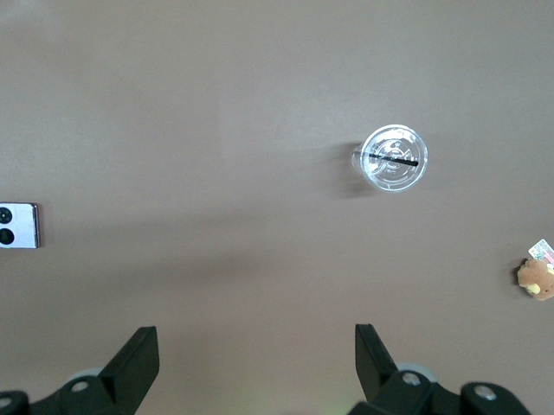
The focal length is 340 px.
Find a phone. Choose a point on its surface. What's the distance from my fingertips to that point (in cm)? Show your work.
Where the fingertips would meet: at (257, 330), depth ≈ 16.4 cm
Phone: at (20, 233), depth ≈ 61.6 cm
Forward = object depth - fingertip depth = 61.6 - 16.4 = 45.2 cm
Right of the fingertips ≈ -47.0 cm
Down from the fingertips ≈ -1.5 cm
Distance = √(forward² + right² + down²) = √(45.2² + (-47.0)² + (-1.5)²) = 65.2 cm
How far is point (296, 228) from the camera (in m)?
0.639
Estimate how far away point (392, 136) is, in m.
0.478
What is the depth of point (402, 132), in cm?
47.7
